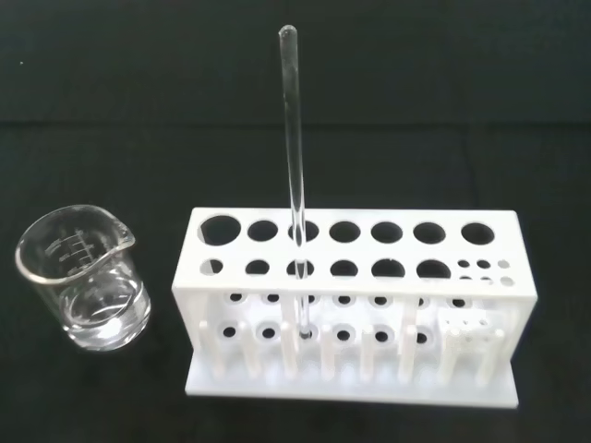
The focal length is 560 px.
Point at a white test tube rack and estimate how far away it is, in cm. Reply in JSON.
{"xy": [386, 336], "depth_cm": 42.7}
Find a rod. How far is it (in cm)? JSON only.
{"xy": [288, 34], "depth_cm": 25.8}
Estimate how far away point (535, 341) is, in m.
0.419
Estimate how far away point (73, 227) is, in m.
0.413
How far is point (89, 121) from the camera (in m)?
0.628
